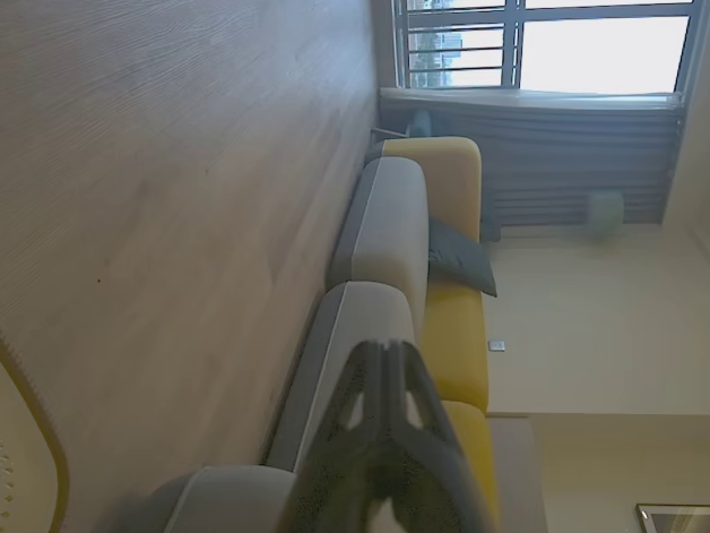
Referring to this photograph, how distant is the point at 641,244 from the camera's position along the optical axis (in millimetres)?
3778

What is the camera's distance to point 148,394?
0.931m

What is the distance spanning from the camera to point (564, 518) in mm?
2383

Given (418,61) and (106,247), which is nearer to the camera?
(106,247)

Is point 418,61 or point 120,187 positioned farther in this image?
point 418,61

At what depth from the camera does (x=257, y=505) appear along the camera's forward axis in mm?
755

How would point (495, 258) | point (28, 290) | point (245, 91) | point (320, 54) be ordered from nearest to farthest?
point (28, 290), point (245, 91), point (320, 54), point (495, 258)

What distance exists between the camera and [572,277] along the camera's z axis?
3495mm

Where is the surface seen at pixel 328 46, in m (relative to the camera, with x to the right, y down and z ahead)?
(-0.109, -0.884, 2.279)

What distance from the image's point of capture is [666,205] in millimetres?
3859

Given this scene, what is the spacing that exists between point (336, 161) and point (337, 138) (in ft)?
0.327

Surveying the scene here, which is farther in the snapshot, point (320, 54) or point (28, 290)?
point (320, 54)

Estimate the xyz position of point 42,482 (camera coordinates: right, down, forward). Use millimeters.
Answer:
(-278, 192, 500)

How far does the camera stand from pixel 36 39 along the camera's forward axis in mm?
709

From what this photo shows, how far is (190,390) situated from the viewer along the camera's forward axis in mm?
1074

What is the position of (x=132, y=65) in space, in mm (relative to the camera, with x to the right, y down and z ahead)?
(-351, -318, 912)

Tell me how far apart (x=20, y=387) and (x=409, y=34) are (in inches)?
149.20

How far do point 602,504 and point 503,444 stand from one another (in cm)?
54.9

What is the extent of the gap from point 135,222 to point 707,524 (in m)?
2.644

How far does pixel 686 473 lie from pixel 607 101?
2.371 m

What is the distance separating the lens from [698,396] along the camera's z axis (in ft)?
8.408

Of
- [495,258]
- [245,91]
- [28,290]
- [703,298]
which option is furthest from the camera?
[495,258]

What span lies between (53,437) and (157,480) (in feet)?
1.649
